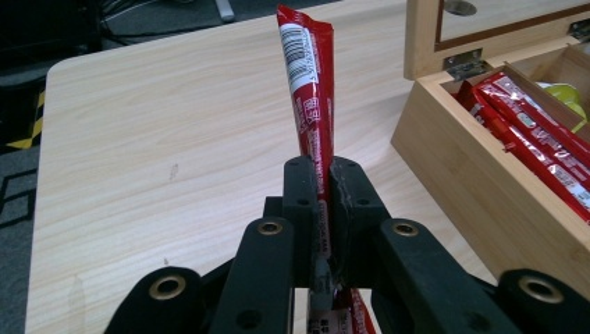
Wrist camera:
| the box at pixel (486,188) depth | 196 millimeters. |
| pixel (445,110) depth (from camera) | 207 millimeters. |
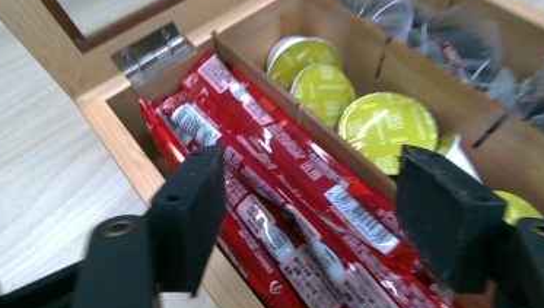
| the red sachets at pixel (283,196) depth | 128 millimeters. |
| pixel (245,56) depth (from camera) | 203 millimeters. |
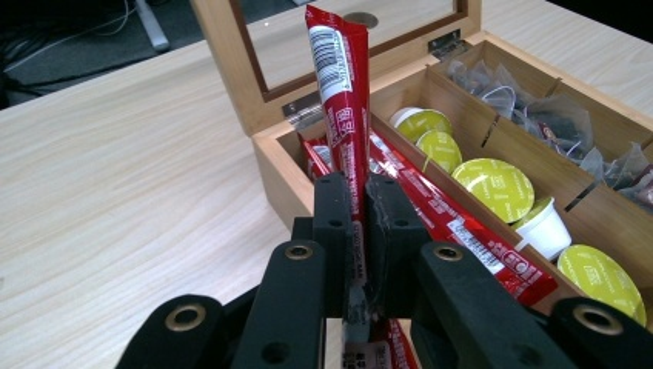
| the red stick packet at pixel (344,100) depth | 107 millimeters. |
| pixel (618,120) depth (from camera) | 226 millimeters. |
